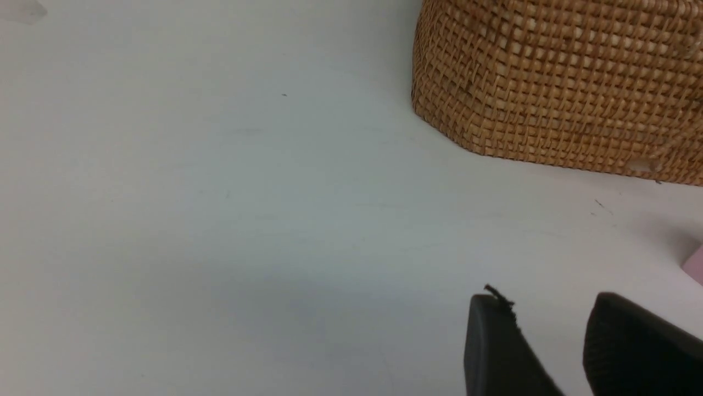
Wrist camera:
What distance separates point x=441, y=150 from the camera in mm? Format: JSON
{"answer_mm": 327}
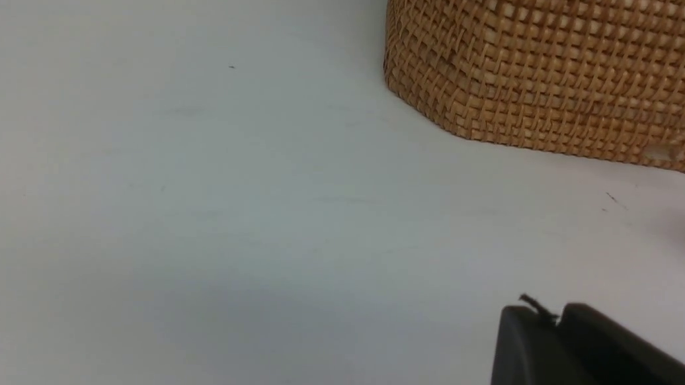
What distance separates point x=154, y=235 from the camera in mm? Format: JSON
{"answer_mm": 244}
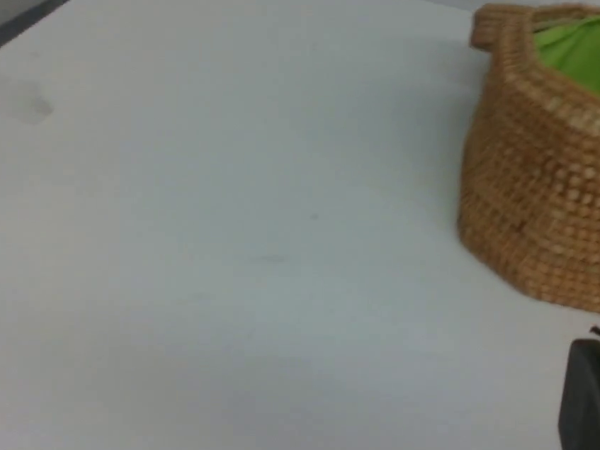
What distance separates point x=89, y=352 from the camera in mm? Format: JSON
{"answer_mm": 290}
